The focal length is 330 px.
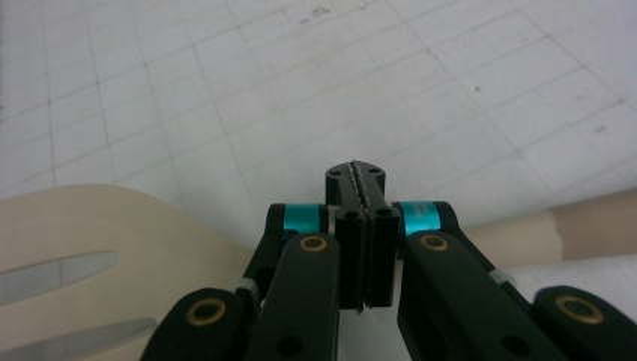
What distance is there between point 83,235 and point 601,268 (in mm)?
151

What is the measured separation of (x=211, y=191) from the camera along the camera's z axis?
123mm

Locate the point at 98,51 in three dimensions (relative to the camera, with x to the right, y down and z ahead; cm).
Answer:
(-11.1, -6.5, 16.4)

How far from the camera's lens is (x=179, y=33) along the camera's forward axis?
0.164 metres

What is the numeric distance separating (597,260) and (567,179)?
0.034 metres

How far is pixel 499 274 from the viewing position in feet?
0.204

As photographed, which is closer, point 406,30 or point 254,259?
point 254,259

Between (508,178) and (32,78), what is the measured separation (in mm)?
218

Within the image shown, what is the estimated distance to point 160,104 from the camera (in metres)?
0.144

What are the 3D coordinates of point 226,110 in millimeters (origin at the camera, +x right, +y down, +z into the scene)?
(-39, -30, 139)

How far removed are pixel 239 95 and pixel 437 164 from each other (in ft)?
0.285

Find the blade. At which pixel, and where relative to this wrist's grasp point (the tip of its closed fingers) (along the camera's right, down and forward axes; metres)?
(90, 226), offset (-0.081, 0.008, -0.009)

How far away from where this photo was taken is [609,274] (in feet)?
0.286

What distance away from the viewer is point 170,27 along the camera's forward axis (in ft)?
0.545

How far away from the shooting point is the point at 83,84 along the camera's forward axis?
15.5 cm

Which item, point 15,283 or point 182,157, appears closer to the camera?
point 15,283

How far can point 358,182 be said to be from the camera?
88mm

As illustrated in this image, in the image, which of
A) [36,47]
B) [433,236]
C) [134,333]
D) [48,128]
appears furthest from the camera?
[36,47]
